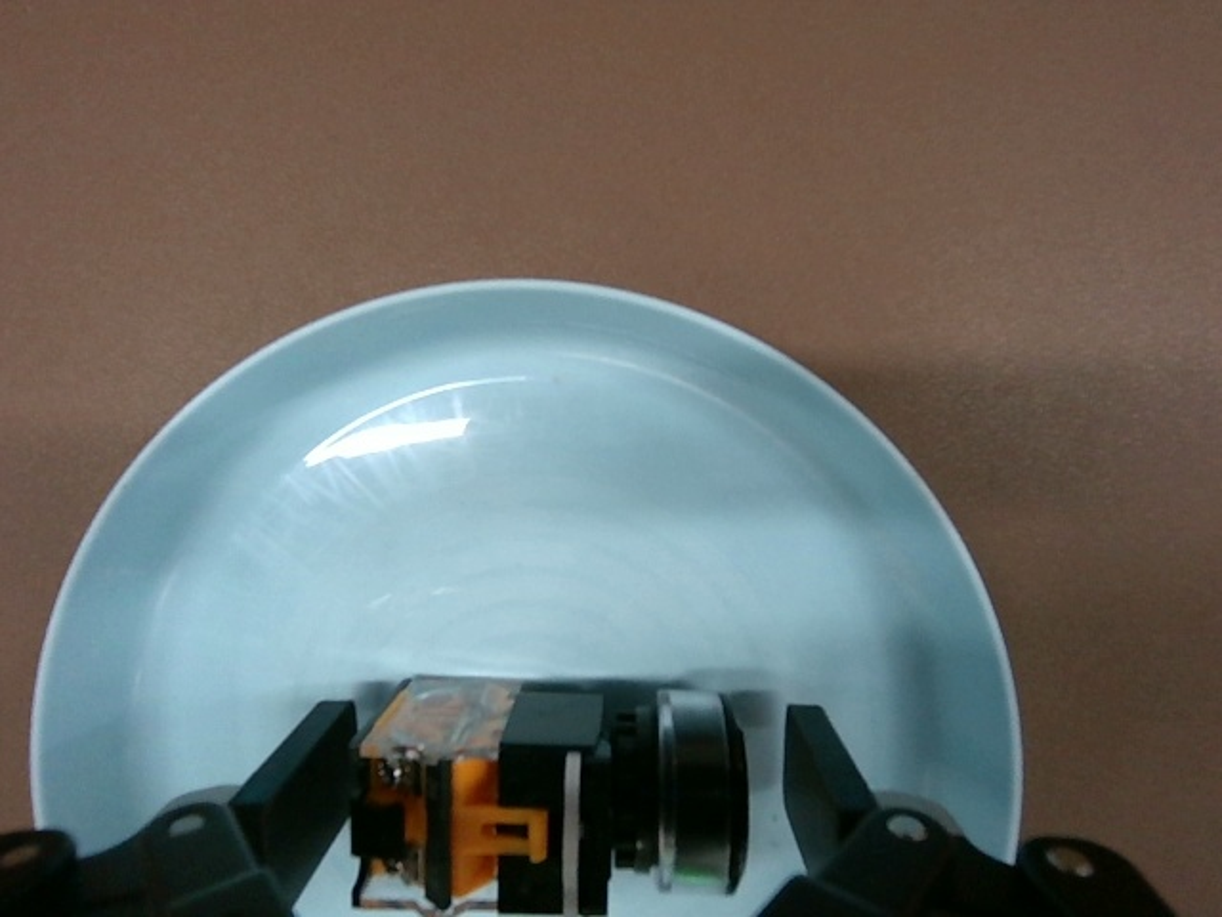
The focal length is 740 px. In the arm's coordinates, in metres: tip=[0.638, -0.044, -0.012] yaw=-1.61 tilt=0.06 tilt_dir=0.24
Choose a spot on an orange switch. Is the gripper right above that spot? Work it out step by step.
Orange switch: pixel (543, 801)
Where the gripper would land: (570, 746)
Gap right in the image ≈ 0.000 m
Gap up in the image ≈ 0.009 m (measured in the arm's xy plane; from this camera angle, the point appears below the landing spot)
Image right, in the arm's axes = (cos(yaw), sin(yaw)) = (cos(-1.61), sin(-1.61)) = (-0.039, -0.999)
Image up, in the arm's axes = (-sin(yaw), cos(yaw)) = (0.999, -0.039)
Move = gap right × image right + gap up × image up = 0.000 × (-0.039, -0.999) + 0.009 × (0.999, -0.039) = (0.009, 0.000) m
New position = tip + move = (0.638, -0.044) + (0.009, 0.000) = (0.647, -0.044) m
Length of the move = √(0.009² + 0.000²) = 0.009 m
Lined up (within 0.02 m)? 0.009 < 0.02, so yes
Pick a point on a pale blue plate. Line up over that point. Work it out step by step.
Pale blue plate: pixel (535, 478)
Where the gripper would land: (570, 746)
Gap right in the image ≈ -0.004 m
Gap up in the image ≈ 0.061 m
Image right, in the arm's axes = (cos(yaw), sin(yaw)) = (cos(-1.61), sin(-1.61)) = (-0.039, -0.999)
Image up, in the arm's axes = (-sin(yaw), cos(yaw)) = (0.999, -0.039)
Move = gap right × image right + gap up × image up = -0.004 × (-0.039, -0.999) + 0.061 × (0.999, -0.039) = (0.061, 0.002) m
New position = tip + move = (0.638, -0.044) + (0.061, 0.002) = (0.699, -0.042) m
Length of the move = √(0.061² + 0.002²) = 0.061 m
Lined up already (within 0.02 m)? 0.061 ≥ 0.02, so no
